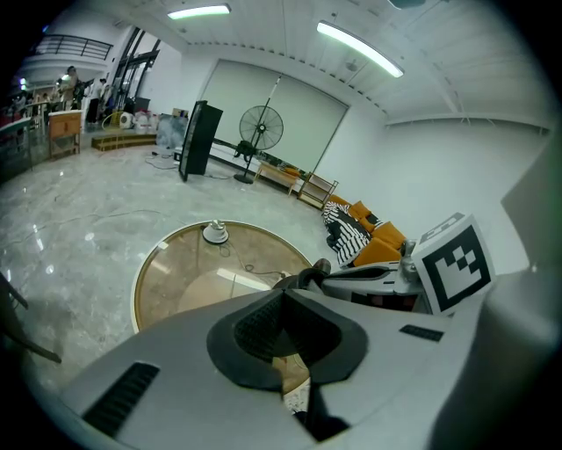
[request] Can you tell if the point at [312, 134] is more than 2 m away from the camera?
[reply] yes
[request] Can you tell if the point at [289, 105] is more than 5 m away from the camera?
[reply] no
[request] Can you tell if the point at [356, 117] is more than 4 m away from the camera?
[reply] no
[request] Can you tell if the point at [263, 163] is more than 1.3 m away from the camera?
[reply] yes
[request] Can you tell if the point at [177, 269] is more than 0.19 m away from the camera?
[reply] yes
